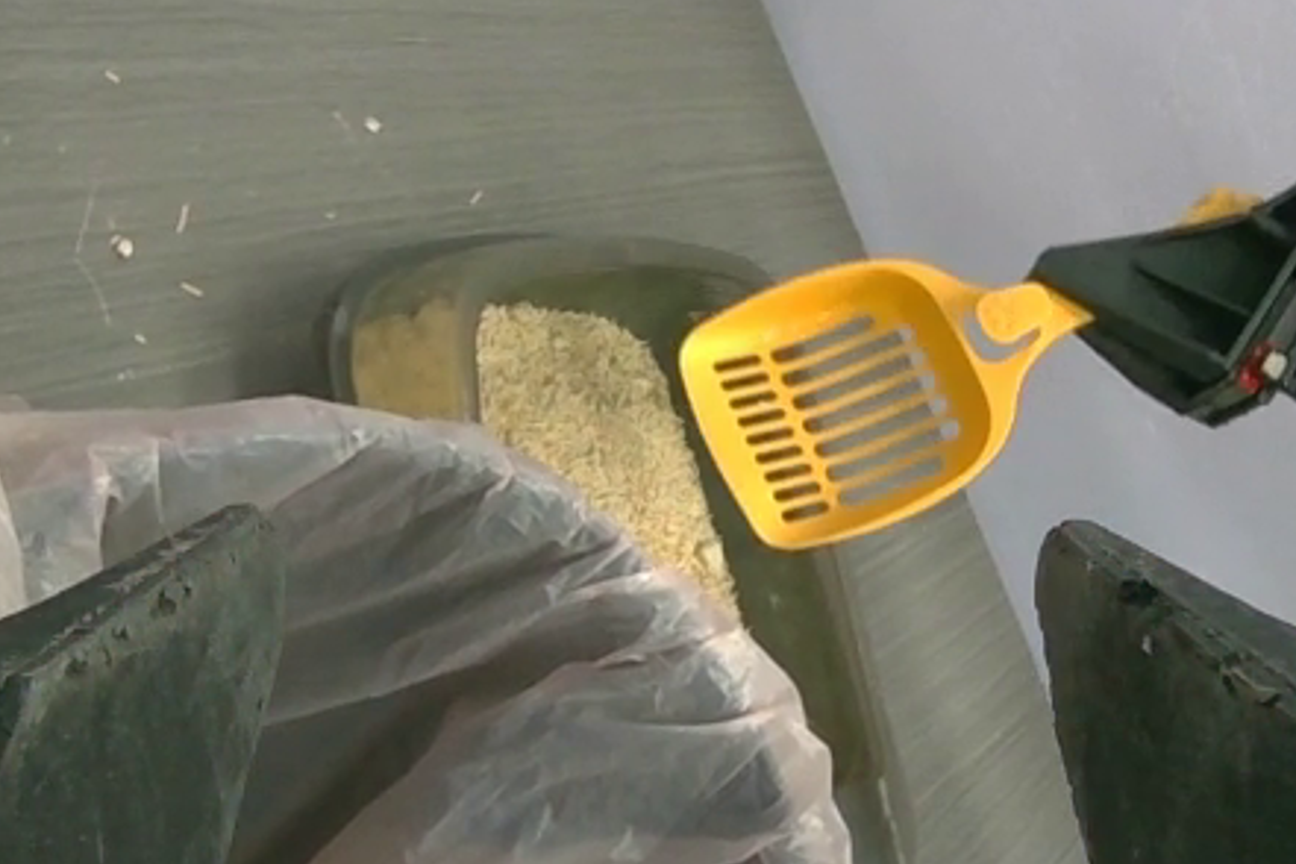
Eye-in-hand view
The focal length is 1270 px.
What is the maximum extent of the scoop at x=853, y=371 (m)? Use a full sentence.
The maximum extent of the scoop at x=853, y=371 is roughly 0.15 metres.
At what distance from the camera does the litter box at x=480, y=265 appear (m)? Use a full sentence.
The litter box at x=480, y=265 is at a depth of 0.49 metres.
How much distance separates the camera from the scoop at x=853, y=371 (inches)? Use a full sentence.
The z-distance from the camera to the scoop at x=853, y=371 is 20 inches.
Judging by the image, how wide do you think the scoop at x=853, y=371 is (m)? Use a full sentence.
The real-world width of the scoop at x=853, y=371 is close to 0.10 metres.
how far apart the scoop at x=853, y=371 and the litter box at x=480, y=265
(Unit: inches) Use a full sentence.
A straight line from the scoop at x=853, y=371 to the litter box at x=480, y=265 would be 6 inches long.
